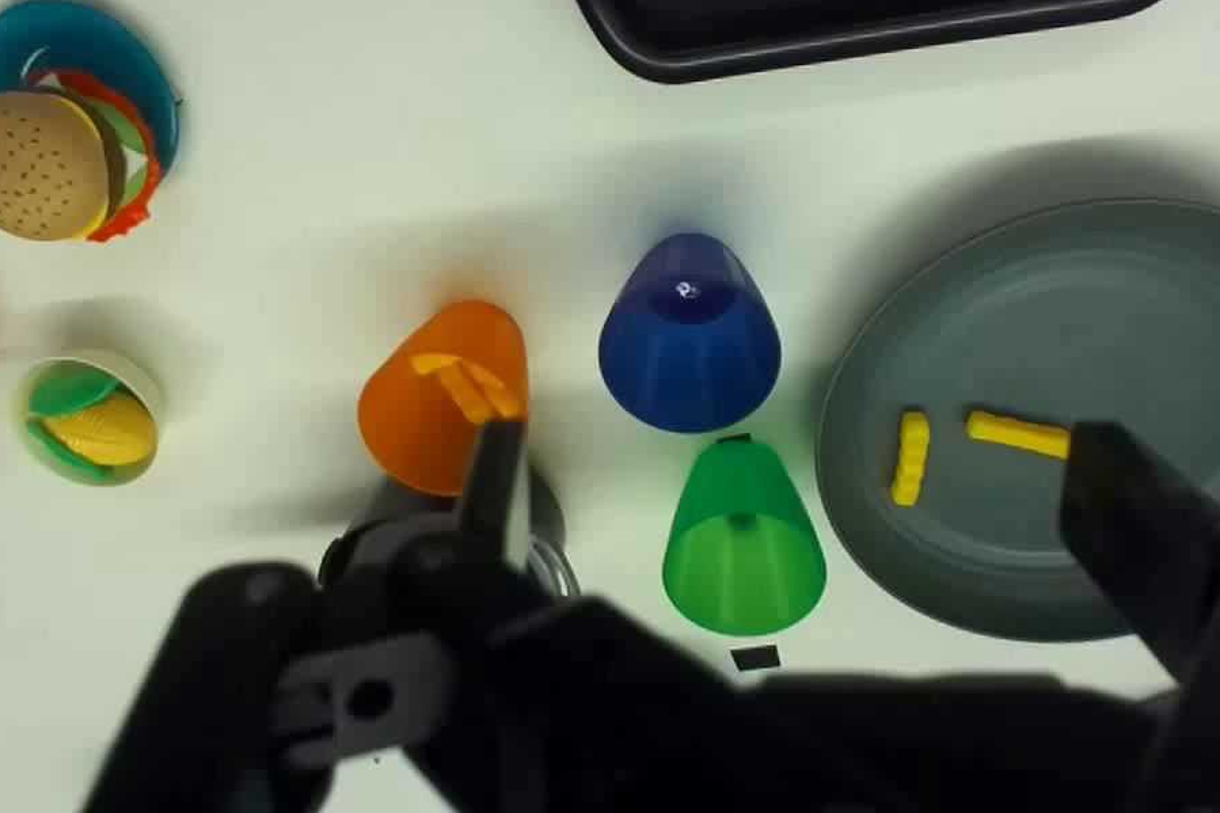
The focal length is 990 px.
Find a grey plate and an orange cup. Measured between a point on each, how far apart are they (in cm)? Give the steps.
Grey plate: at (1095, 296), depth ≈ 47.6 cm
Orange cup: at (405, 418), depth ≈ 48.4 cm
Difference in the image plane ≈ 33.7 cm
Depth difference = 48.4 - 47.6 = 0.8 cm
Straight-line distance = √(difference in the image plane² + depth difference²) = √(33.7² + 0.8²) = 33.7 cm
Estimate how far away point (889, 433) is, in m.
0.522
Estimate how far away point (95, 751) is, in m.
0.718
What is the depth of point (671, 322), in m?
0.500
